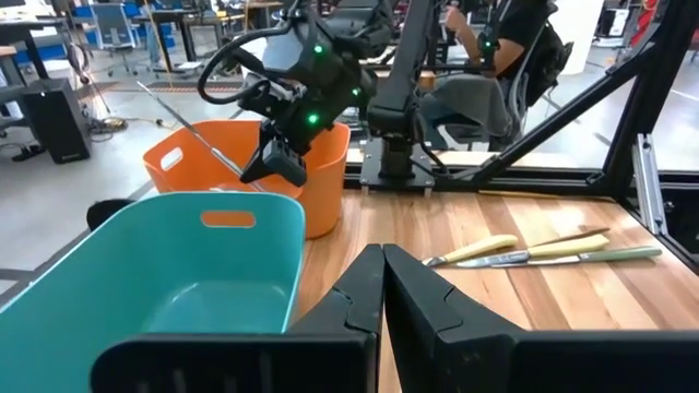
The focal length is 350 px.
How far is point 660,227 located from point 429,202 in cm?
32.6

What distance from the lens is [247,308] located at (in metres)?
0.39

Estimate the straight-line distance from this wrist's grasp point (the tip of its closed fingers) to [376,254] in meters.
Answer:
0.01

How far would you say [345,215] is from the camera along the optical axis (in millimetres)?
558

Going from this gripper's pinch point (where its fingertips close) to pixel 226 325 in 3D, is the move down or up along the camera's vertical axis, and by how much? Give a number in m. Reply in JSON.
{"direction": "down", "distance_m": 0.113}

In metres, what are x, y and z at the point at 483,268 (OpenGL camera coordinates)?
(0.165, -0.086, -0.444)

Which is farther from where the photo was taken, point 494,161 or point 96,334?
point 494,161

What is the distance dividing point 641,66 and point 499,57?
1.17 meters

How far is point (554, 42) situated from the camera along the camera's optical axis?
154.3 centimetres

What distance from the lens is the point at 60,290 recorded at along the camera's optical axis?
278 millimetres

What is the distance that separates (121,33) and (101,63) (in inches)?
23.56

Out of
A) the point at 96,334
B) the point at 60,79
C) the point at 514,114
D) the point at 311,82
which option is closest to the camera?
the point at 96,334

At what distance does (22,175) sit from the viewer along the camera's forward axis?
2687mm

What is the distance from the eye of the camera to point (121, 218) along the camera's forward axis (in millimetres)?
343

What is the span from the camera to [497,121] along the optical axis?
64.51 inches

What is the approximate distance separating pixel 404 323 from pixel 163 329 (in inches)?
14.57

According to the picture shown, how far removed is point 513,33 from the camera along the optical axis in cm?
150.2

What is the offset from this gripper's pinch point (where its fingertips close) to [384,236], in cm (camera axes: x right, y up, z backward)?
(3.7, -3.4, -39.7)

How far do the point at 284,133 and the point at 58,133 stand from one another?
10.850ft

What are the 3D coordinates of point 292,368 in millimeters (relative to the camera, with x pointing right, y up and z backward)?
(-6, -17, -35)

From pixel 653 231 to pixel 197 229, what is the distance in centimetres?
61.4

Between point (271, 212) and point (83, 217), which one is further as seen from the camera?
point (83, 217)

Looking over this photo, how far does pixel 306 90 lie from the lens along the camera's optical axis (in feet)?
1.32

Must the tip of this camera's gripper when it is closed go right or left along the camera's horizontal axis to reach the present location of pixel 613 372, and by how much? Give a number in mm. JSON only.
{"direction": "right", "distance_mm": 17}

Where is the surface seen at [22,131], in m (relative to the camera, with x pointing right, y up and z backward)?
(-3.133, 0.645, -3.328)

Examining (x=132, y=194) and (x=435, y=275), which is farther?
(x=132, y=194)

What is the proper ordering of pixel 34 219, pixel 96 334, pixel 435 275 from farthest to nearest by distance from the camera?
pixel 34 219, pixel 96 334, pixel 435 275
